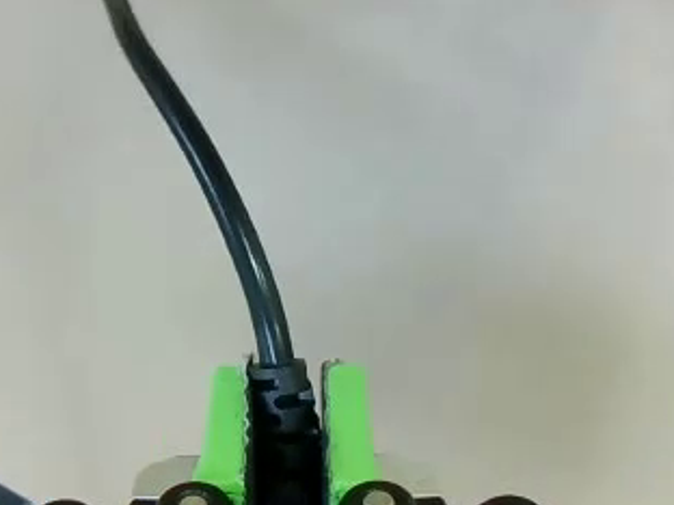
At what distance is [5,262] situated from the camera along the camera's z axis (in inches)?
15.46

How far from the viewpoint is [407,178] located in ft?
1.129

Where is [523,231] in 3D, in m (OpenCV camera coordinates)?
(0.082, -0.008, 0.336)

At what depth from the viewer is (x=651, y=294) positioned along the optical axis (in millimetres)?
327

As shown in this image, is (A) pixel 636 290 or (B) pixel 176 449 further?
(B) pixel 176 449

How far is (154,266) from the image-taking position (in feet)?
1.228

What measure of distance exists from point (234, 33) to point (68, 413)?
8.50 inches

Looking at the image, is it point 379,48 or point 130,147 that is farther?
point 130,147

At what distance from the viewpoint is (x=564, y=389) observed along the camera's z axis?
33.9 centimetres

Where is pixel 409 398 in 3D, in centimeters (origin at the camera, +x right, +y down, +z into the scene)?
(3.4, 6.7, 35.4)

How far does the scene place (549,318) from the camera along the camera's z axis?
337 mm

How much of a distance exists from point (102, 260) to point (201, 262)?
0.054 m

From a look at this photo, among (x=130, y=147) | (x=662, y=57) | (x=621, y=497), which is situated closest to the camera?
(x=662, y=57)

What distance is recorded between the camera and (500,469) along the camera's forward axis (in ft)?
1.144

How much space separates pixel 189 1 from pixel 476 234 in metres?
0.174

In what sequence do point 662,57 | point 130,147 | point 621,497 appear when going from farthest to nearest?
point 130,147 > point 621,497 > point 662,57

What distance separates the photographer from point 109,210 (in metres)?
0.376

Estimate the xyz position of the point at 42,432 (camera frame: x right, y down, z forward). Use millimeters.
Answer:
(-159, 101, 398)

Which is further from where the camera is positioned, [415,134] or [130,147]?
[130,147]

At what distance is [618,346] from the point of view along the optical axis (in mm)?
332

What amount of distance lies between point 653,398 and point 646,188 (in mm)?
94

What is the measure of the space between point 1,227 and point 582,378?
0.992 ft

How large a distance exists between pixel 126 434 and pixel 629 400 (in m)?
0.248
